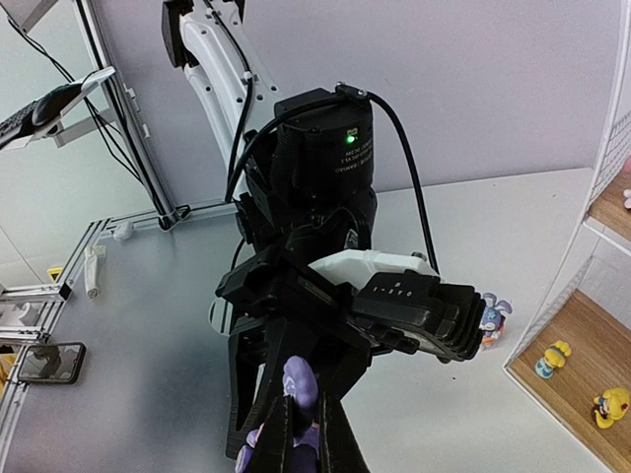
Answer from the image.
The camera sees point <320, 84> at a depth of 55.3 centimetres.
From the lens, point <558, 252> is about 47.3 centimetres away.
The camera depth at point <546, 118> is 59.2 centimetres.
Looking through the camera, point <154, 191> is about 66.0 centimetres away.
The distance between the lens and point <278, 73> is 53.7 centimetres.
